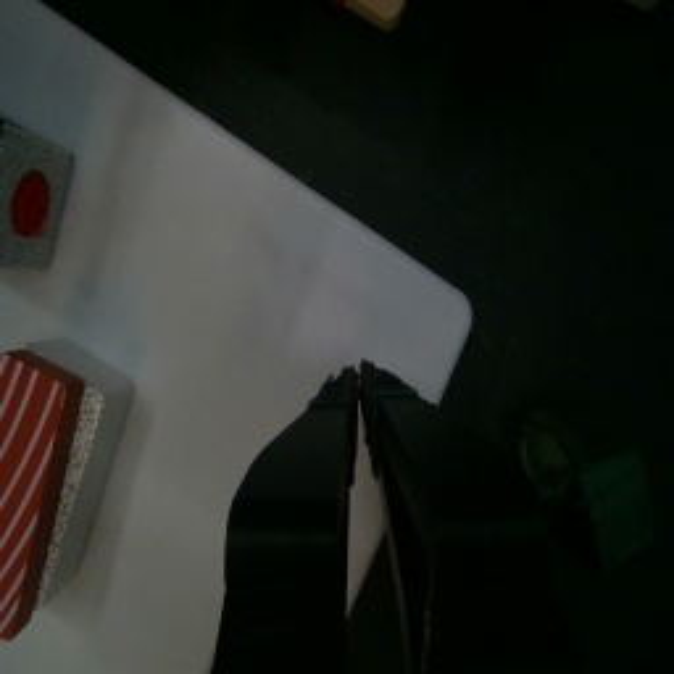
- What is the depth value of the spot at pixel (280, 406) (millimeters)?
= 167
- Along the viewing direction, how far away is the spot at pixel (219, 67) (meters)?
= 0.169
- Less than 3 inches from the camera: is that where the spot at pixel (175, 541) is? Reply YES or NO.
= NO
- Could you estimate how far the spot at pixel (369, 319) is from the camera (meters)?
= 0.162
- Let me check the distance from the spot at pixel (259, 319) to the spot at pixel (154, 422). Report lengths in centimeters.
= 5.5
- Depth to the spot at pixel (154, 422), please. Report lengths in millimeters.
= 171
